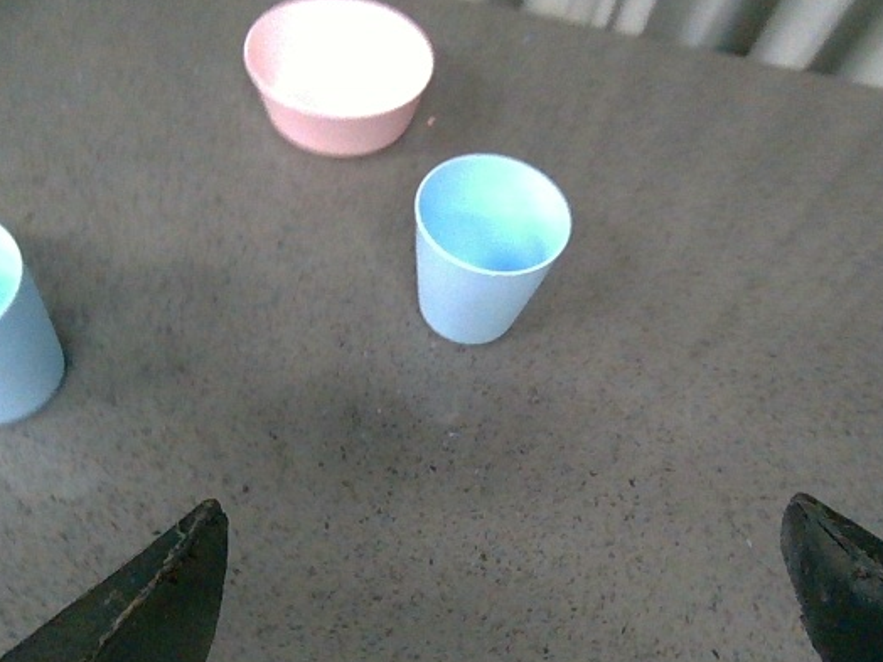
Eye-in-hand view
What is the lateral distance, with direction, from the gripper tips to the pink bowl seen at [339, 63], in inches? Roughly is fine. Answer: 3 in left
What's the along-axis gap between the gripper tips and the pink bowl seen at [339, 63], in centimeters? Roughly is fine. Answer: 44 cm
